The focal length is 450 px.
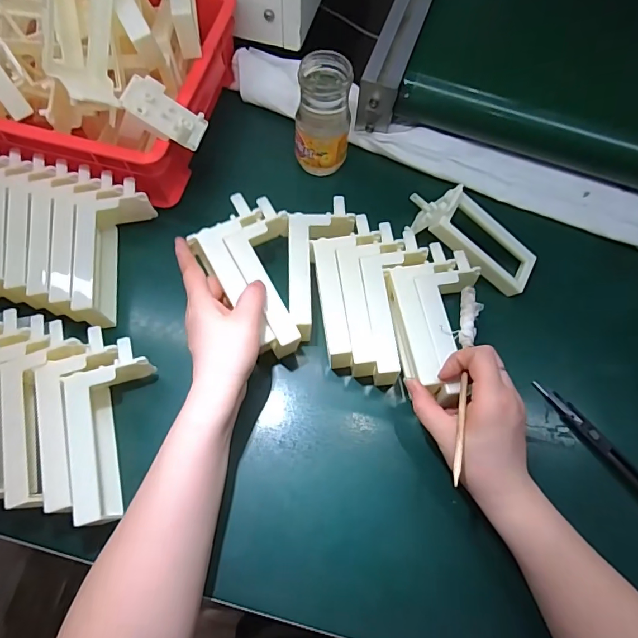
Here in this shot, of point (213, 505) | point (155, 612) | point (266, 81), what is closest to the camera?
point (155, 612)

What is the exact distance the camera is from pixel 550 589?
0.326 metres

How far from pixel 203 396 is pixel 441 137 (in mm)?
418

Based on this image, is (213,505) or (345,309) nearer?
(213,505)

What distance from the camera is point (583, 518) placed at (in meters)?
0.411

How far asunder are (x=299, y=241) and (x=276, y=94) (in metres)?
0.239

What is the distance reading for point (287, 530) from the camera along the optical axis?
390mm

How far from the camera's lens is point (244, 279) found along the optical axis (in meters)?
0.410

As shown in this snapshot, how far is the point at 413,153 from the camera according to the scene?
0.533 meters

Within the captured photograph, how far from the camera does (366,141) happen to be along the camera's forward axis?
1.788 ft

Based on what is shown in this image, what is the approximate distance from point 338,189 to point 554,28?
0.750 m

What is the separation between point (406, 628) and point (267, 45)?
2.141 feet

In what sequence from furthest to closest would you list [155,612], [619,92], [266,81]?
[619,92] → [266,81] → [155,612]

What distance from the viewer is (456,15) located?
3.347ft

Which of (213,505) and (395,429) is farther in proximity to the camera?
(395,429)

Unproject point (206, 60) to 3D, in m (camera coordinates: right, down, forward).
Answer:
(-0.123, -0.283, 0.489)

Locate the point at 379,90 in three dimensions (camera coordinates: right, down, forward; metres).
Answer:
(0.066, -0.250, 0.488)

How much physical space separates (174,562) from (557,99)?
105.4cm

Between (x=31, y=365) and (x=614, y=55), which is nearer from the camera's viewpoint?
(x=31, y=365)

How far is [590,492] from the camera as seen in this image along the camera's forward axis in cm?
41.6

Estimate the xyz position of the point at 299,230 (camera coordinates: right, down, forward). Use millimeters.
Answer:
(-19, -89, 448)

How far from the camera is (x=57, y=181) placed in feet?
1.509

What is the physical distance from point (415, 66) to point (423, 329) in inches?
36.31
